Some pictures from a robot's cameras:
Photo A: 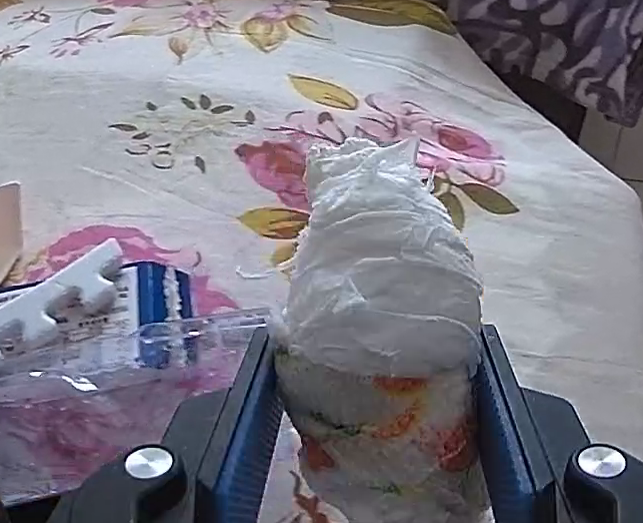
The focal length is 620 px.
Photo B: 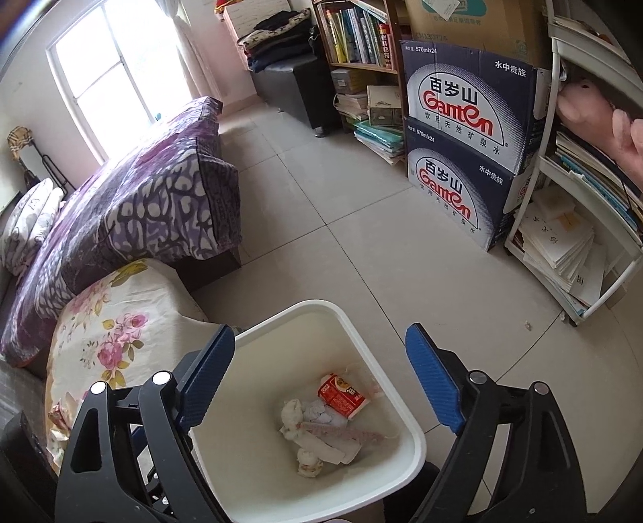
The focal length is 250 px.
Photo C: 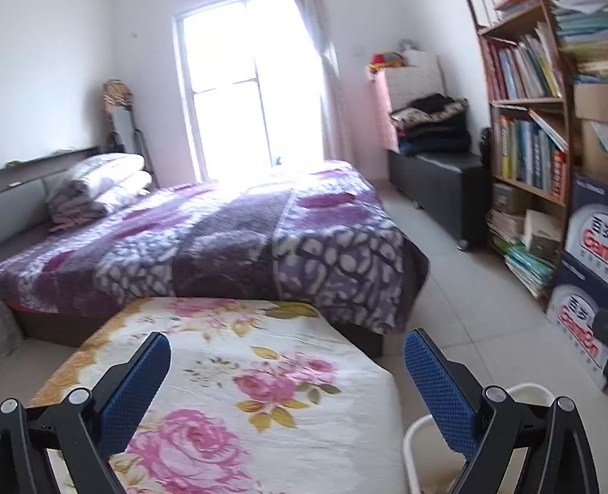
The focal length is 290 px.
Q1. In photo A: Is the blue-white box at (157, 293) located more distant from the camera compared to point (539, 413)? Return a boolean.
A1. true

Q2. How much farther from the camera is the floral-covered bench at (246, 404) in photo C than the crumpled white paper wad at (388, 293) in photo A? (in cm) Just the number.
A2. 24.0

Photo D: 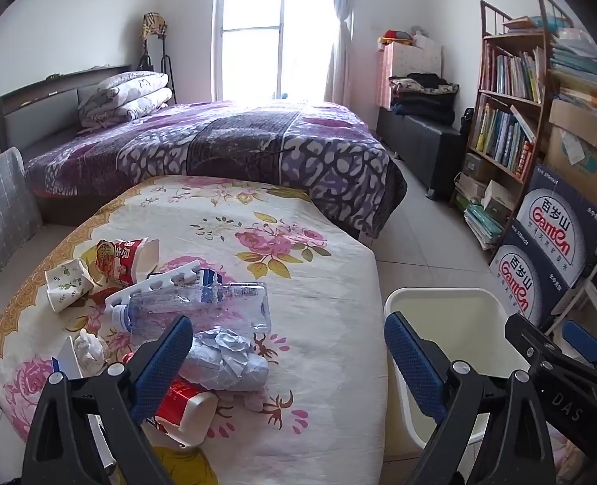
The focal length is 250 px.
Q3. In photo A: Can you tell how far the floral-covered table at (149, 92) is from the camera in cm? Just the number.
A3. 37.6

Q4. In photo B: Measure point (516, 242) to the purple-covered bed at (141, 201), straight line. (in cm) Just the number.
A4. 88.9

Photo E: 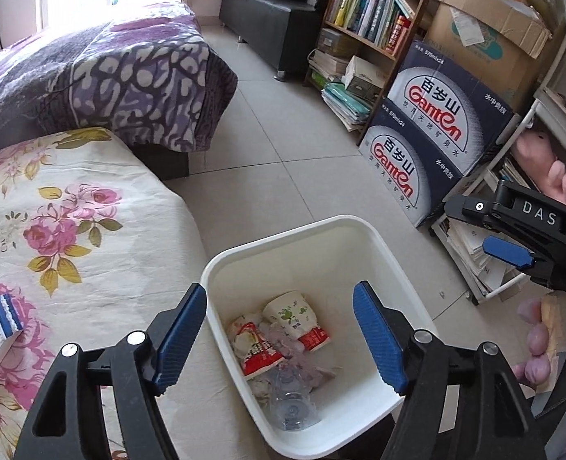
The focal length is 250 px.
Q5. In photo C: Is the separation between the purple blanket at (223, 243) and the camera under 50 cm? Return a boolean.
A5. false

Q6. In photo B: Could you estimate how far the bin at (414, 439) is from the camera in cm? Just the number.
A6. 16.6

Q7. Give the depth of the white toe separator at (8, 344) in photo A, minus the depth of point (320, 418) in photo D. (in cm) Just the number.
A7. 5.3

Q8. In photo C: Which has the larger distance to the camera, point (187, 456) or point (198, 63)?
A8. point (198, 63)

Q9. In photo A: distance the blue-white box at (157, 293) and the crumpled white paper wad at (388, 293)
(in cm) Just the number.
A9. 18.6

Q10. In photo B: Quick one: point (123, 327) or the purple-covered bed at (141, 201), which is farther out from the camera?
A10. purple-covered bed at (141, 201)

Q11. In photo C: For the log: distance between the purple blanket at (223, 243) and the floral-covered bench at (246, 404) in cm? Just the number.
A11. 41.6

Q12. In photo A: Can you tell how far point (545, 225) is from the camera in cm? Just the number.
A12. 29.5

